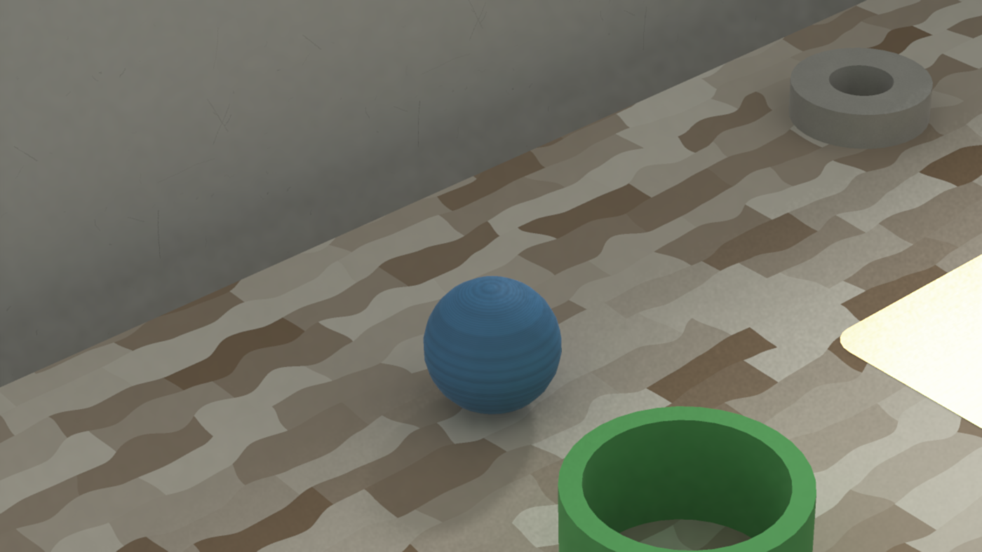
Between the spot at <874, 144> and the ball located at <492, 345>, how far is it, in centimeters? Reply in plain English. My estimate is 29.5 cm.
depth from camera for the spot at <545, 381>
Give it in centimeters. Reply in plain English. Close to 93.6 cm.
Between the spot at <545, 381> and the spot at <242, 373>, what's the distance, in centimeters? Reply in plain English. Somewhere around 13.7 cm.
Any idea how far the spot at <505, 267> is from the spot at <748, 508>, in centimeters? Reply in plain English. They're about 21.3 cm apart.
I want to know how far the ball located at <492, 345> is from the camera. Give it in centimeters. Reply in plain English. The ball located at <492, 345> sits about 91.9 cm away.
